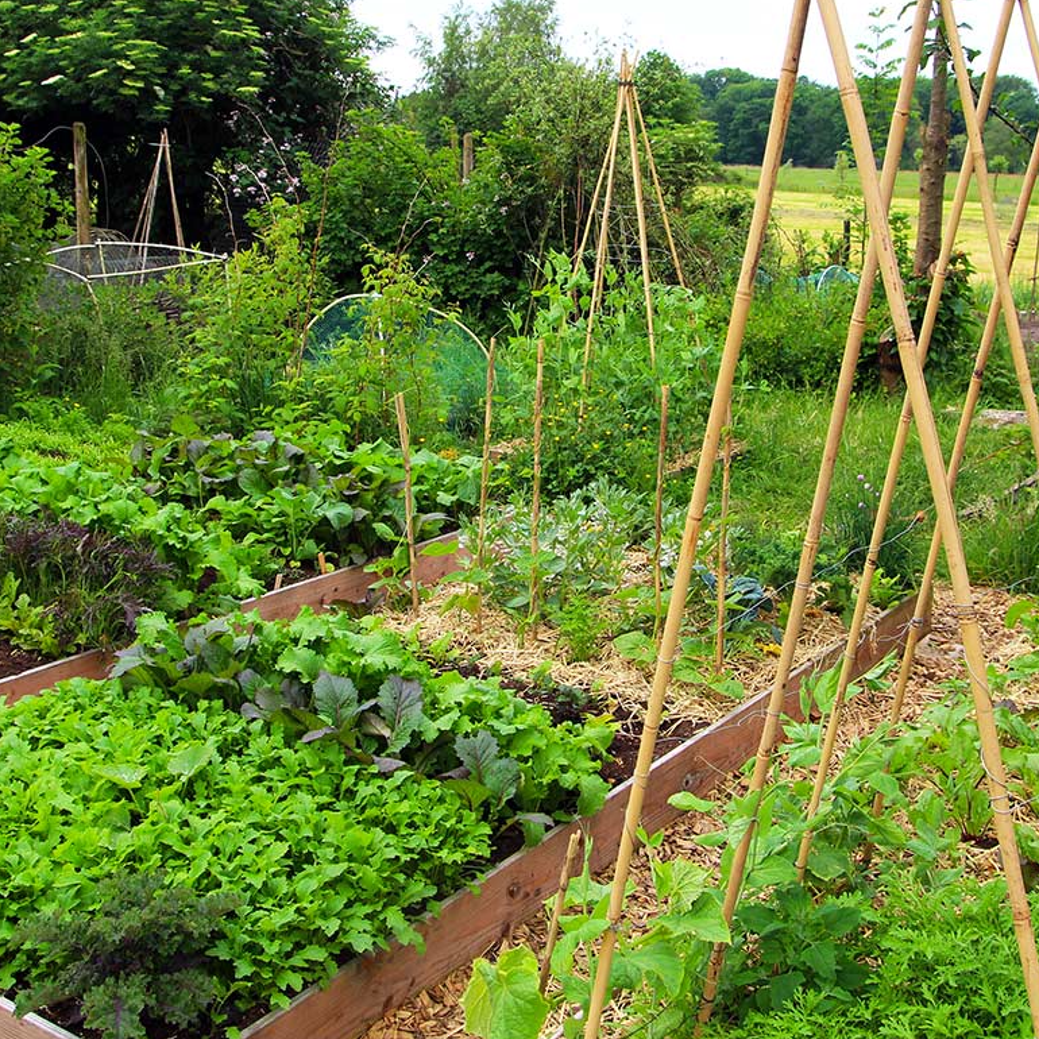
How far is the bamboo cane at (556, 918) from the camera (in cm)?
198.2
